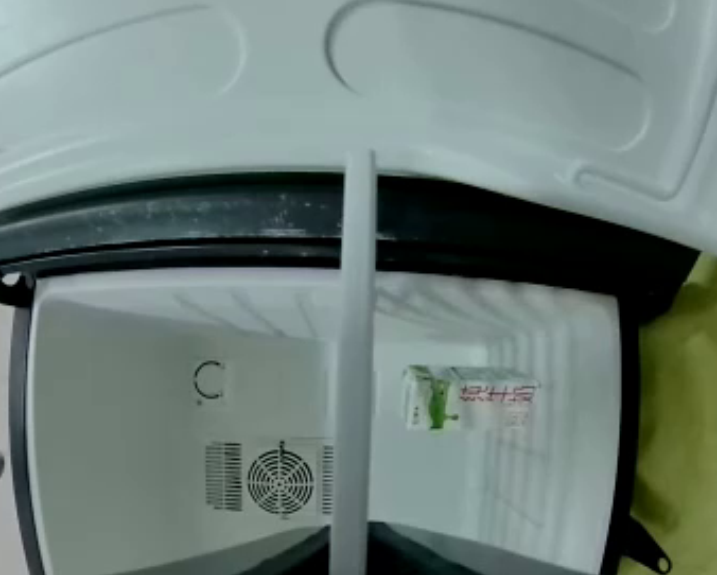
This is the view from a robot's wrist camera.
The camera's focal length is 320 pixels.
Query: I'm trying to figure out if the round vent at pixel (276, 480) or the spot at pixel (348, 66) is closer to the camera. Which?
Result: the spot at pixel (348, 66)
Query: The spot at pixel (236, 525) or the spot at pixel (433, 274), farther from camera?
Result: the spot at pixel (236, 525)
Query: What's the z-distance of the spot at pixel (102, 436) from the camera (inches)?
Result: 8.5 inches
